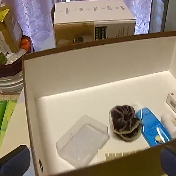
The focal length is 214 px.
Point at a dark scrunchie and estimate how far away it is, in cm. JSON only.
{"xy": [124, 119], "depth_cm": 37.7}
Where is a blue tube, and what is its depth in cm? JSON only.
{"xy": [151, 126], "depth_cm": 38.2}
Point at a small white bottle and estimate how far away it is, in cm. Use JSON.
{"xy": [171, 122], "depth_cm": 37.8}
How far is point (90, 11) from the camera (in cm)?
46.8
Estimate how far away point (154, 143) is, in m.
0.367
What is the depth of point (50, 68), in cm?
41.3
